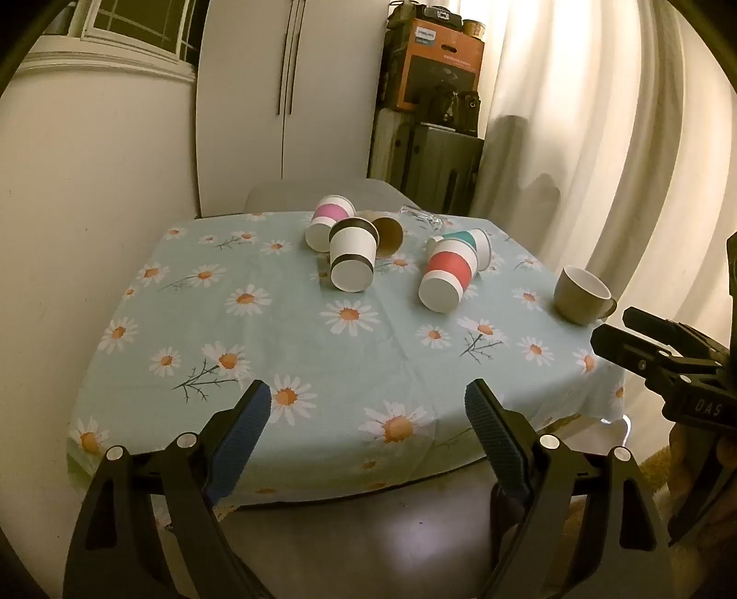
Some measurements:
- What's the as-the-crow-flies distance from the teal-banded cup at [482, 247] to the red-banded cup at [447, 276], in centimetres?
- 13.1 centimetres
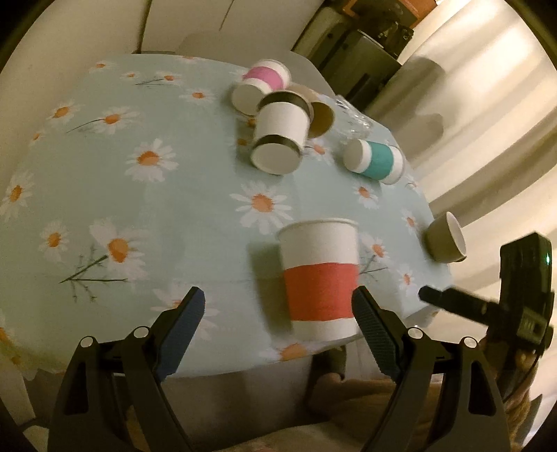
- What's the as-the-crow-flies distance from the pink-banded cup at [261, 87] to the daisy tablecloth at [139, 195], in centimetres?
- 20.0 centimetres
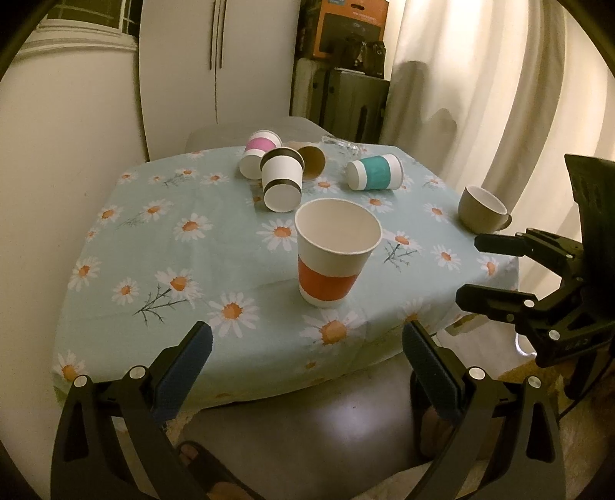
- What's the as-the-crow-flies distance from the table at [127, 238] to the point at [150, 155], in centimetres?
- 140.9 centimetres
